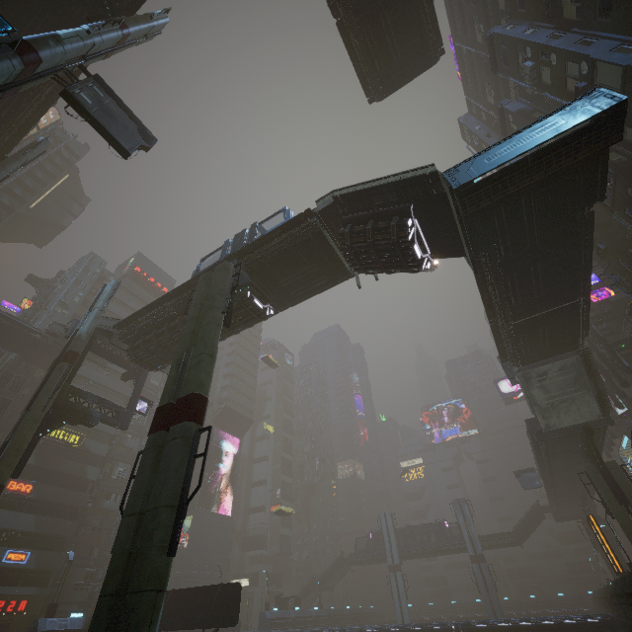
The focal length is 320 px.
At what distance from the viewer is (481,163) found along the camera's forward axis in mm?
13016

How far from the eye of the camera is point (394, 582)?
54.2 metres

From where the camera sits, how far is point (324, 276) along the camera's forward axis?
20.6 metres

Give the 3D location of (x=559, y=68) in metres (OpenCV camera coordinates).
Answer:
(15.11, -15.35, 19.61)

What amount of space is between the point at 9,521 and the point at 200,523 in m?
27.1

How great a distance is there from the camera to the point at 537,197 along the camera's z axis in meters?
14.1

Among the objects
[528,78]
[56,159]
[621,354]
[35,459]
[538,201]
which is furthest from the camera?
[56,159]

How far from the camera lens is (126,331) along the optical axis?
24000 mm

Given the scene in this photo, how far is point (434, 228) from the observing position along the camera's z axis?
1590 cm

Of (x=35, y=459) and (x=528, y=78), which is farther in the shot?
(x=35, y=459)

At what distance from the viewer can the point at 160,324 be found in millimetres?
23188

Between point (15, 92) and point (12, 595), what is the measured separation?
153 feet

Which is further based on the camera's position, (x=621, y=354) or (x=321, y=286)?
(x=621, y=354)

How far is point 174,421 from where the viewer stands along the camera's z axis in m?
11.0

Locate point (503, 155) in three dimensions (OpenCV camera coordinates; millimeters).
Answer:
(7453, -6391, 12586)

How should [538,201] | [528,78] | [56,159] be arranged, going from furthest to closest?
[56,159]
[528,78]
[538,201]

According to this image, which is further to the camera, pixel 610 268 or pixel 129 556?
pixel 610 268

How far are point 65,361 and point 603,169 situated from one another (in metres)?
32.9

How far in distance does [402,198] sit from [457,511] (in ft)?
197

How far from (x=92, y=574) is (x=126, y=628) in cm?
4755

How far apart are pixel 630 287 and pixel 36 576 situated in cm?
6025

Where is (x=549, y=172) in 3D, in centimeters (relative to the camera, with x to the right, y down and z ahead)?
(938, -577, 1269)

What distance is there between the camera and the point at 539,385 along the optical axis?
82.7 feet
